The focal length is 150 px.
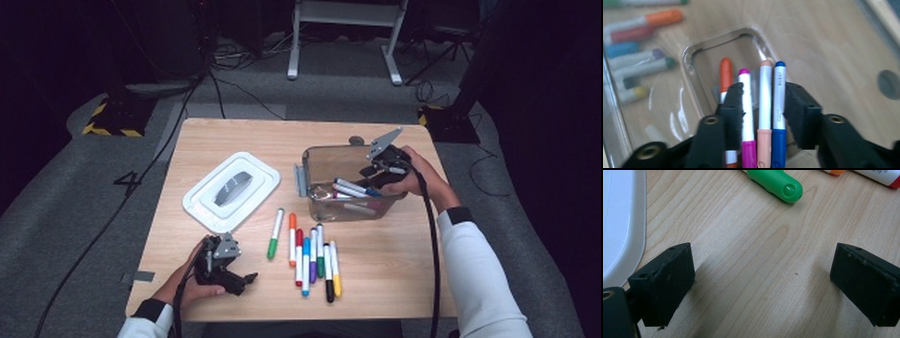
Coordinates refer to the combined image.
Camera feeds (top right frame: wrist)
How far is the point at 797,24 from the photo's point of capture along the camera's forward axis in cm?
24.6

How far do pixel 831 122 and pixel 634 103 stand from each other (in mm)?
220

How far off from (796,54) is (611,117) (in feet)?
0.843

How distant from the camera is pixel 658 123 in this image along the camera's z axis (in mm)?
188

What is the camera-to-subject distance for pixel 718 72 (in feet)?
0.695

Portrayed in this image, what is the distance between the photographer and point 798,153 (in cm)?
19.6

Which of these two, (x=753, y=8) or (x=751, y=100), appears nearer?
(x=751, y=100)

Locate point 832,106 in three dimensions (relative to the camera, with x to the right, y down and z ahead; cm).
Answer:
(11.6, 3.2, 21.8)

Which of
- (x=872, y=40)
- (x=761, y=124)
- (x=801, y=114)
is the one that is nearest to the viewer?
(x=801, y=114)

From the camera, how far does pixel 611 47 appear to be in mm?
191

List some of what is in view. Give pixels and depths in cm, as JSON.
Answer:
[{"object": "orange marker", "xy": [726, 75], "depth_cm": 19.4}, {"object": "magenta marker", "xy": [747, 105], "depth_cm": 18.4}]

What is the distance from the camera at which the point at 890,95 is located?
0.232m

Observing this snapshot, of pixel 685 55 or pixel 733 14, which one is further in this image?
pixel 733 14

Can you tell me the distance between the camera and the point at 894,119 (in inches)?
8.77

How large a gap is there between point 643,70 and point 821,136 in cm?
21.1

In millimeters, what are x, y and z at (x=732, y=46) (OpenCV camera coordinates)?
(-28, -55, 224)

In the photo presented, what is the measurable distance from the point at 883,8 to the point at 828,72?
0.590ft

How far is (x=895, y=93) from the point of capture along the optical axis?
0.768 feet
